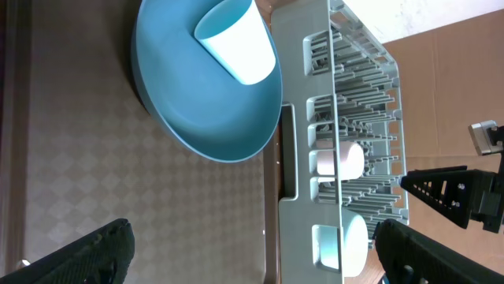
### hmm, the cup seen at <230, 31>... left of my hand or right?
left

### How far do I need to slide sideways to line up with the light-blue bowl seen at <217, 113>?
4.5 centimeters left

